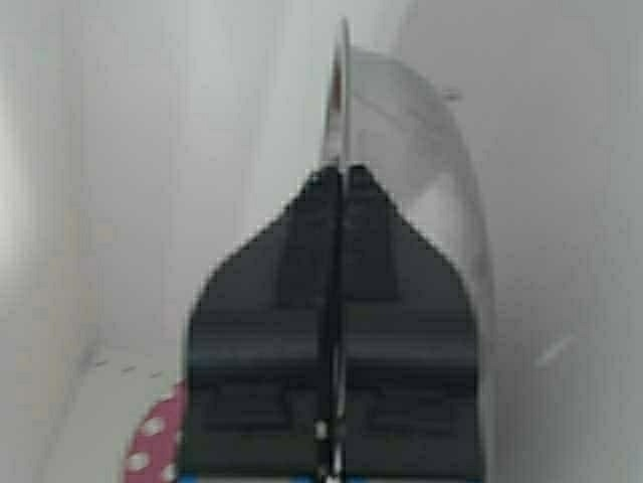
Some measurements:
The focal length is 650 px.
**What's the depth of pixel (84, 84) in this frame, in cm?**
46.4 cm

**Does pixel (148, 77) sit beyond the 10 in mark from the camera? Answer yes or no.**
Yes

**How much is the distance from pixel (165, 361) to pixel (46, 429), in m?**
0.147 m

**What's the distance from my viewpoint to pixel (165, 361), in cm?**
69.6 cm

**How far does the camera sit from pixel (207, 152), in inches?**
19.8 in

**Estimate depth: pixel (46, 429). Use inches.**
22.5 in

